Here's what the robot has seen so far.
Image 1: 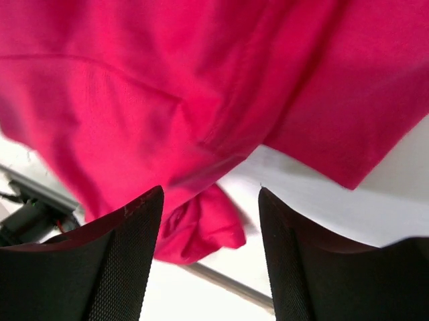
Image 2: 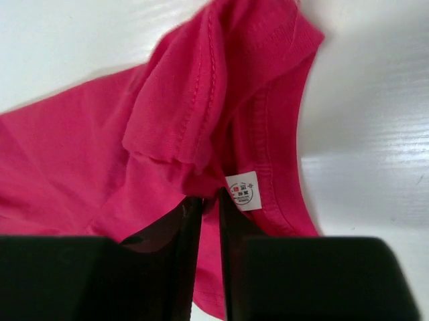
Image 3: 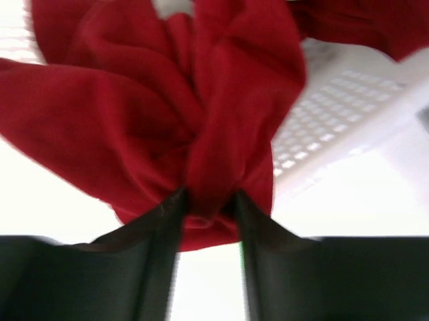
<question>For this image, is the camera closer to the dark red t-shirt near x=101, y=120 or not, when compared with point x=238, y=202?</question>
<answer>no</answer>
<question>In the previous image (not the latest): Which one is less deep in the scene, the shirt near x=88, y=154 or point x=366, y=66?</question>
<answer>point x=366, y=66</answer>
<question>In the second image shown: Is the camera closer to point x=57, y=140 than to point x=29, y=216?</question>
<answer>yes</answer>
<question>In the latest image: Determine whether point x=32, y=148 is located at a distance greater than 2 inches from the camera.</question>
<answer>yes</answer>
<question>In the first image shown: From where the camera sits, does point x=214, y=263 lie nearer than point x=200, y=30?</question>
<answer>no</answer>
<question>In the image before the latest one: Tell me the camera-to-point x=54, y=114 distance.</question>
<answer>7.7 inches</answer>
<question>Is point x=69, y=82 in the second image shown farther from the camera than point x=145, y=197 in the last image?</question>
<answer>yes</answer>
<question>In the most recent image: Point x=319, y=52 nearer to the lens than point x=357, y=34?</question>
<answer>no</answer>
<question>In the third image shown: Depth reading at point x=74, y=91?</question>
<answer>5.7 inches</answer>
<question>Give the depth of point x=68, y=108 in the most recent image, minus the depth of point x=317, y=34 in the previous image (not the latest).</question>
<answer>1.1 inches</answer>
